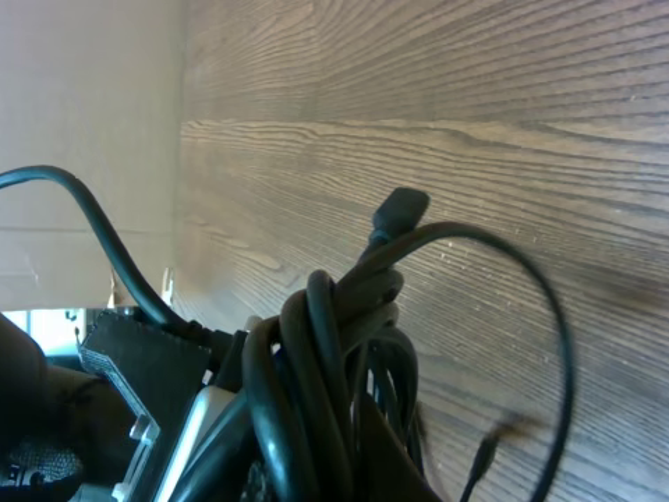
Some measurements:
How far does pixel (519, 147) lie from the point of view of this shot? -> ~10.7 in.
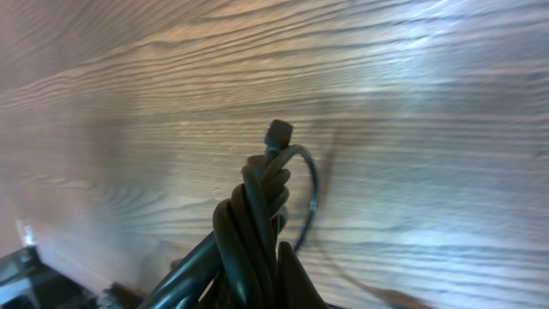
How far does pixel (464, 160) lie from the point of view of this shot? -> ~6.1 in.
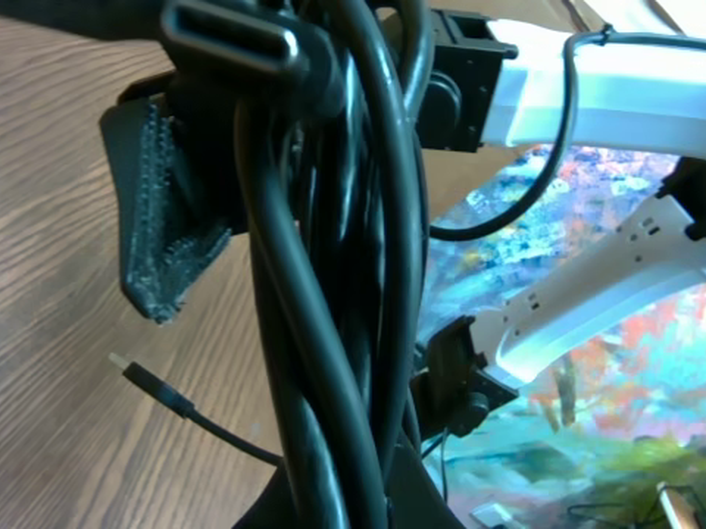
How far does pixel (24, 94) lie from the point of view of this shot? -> ~17.3 in.
